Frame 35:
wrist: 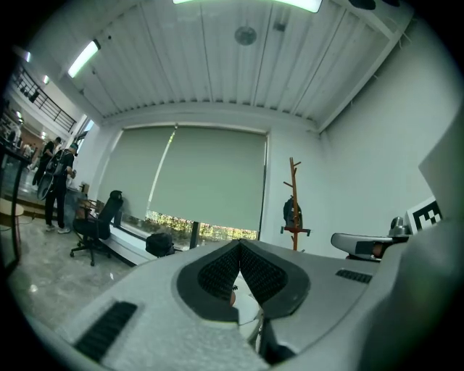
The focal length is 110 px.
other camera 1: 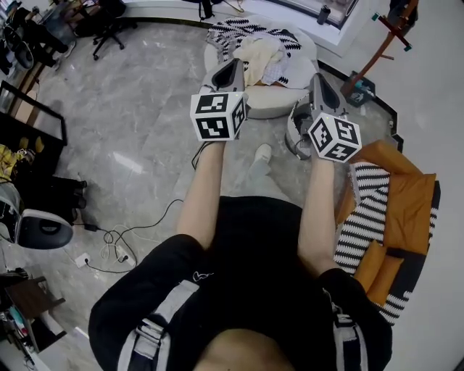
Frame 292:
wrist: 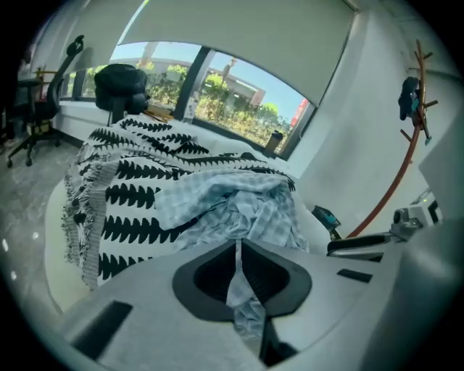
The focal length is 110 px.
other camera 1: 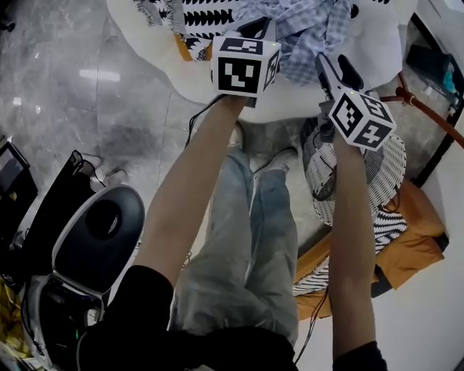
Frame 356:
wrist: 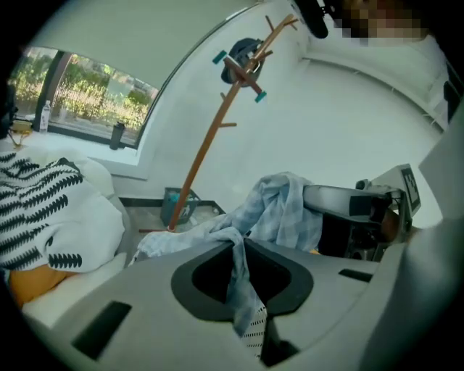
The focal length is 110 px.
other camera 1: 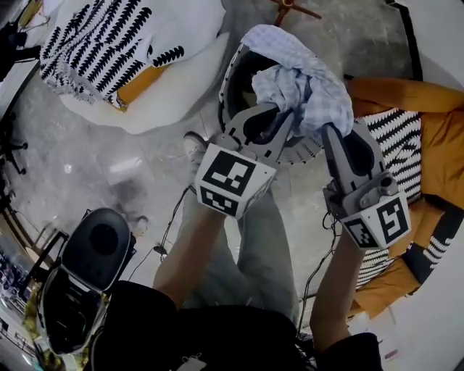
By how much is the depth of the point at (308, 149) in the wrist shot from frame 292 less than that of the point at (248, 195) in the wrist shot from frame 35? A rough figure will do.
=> 0.9 m.
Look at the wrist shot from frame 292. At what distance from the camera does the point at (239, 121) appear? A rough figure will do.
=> 0.8 m.
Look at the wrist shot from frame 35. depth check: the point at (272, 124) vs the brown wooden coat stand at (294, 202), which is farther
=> The point at (272, 124).
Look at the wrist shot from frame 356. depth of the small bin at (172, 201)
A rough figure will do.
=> 0.7 m.
